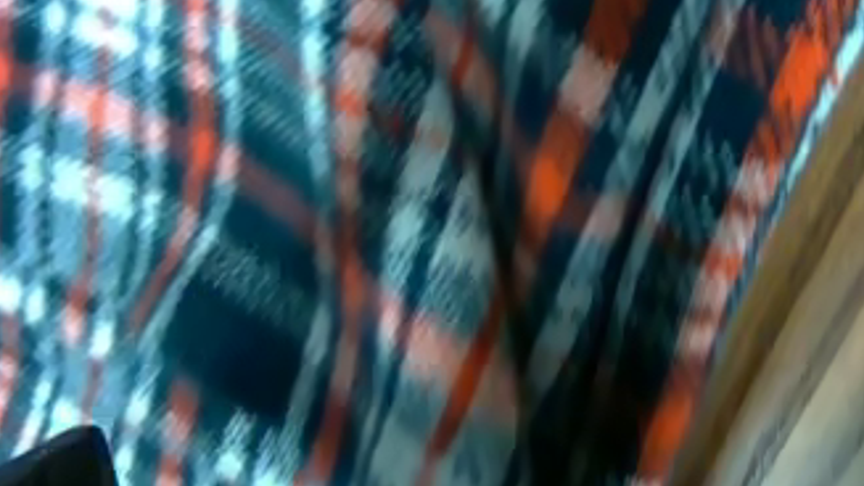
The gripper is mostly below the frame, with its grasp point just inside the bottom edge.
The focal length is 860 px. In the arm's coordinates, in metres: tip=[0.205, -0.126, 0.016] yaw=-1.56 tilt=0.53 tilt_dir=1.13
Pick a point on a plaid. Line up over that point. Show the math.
Plaid: pixel (297, 19)
Where the gripper would land: (547, 475)
Offset right in the picture ≈ -0.024 m
Offset up in the picture ≈ 0.050 m
Picture right, in the arm's axes = (cos(yaw), sin(yaw)) = (cos(-1.56), sin(-1.56)) = (0.011, -1.000)
Picture up, in the arm's axes = (-sin(yaw), cos(yaw)) = (1.000, 0.011)
Move = offset right × picture right + offset up × picture up = -0.024 × (0.011, -1.000) + 0.050 × (1.000, 0.011) = (0.050, 0.025) m
Goal = tip + move = (0.205, -0.126) + (0.050, 0.025) = (0.255, -0.101) m
Length of the move = √(0.050² + 0.025²) = 0.056 m
Lined up to begin with (within 0.02 m)? 0.056 ≥ 0.02, so no
